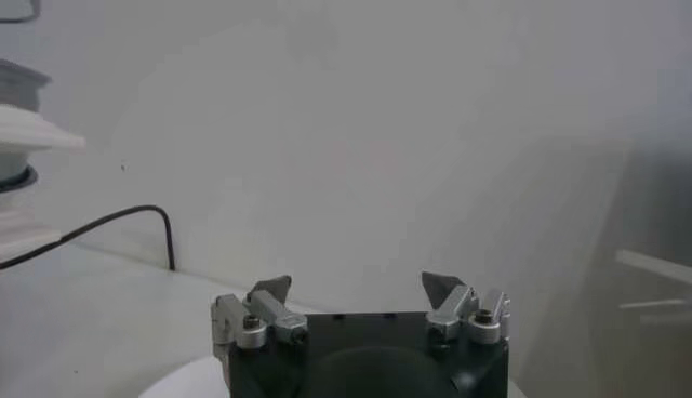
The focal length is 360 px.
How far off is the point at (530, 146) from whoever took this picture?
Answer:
Around 53.5 cm.
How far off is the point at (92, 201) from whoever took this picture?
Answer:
Around 50.7 cm.
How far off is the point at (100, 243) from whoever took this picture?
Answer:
Around 51.4 cm.
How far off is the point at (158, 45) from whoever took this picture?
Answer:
Around 49.2 cm.
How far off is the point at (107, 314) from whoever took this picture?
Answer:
Around 37.5 cm.
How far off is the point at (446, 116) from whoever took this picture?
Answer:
Around 52.2 cm.
